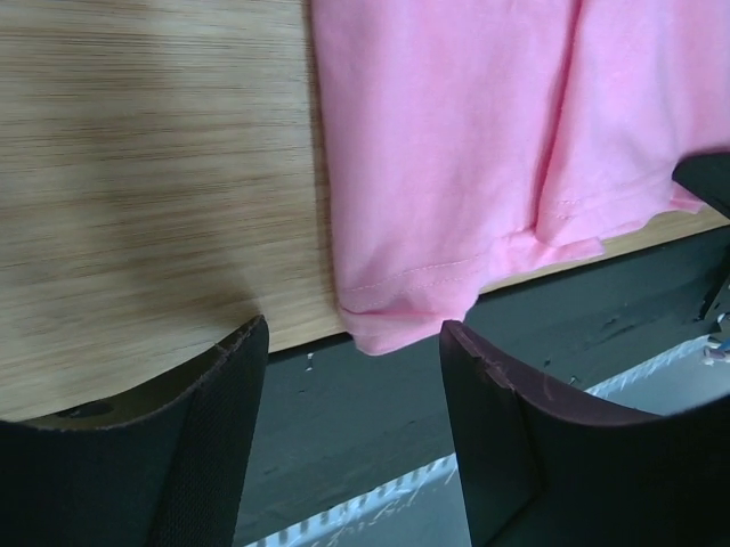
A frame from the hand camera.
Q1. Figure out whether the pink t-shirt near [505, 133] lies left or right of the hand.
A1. right

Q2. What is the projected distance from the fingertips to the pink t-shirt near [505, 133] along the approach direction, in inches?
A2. 2.1 inches

